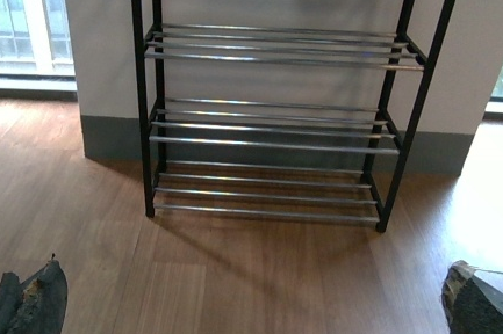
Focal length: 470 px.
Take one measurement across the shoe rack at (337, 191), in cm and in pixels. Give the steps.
Physical size ≈ 48.9 cm
Opposite edges: (135, 61), (435, 66)
Size in the image = √((435 − 135)² + (66 − 61)²) = 300 px
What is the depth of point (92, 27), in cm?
97.1
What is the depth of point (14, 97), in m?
1.481
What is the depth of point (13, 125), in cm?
132.4
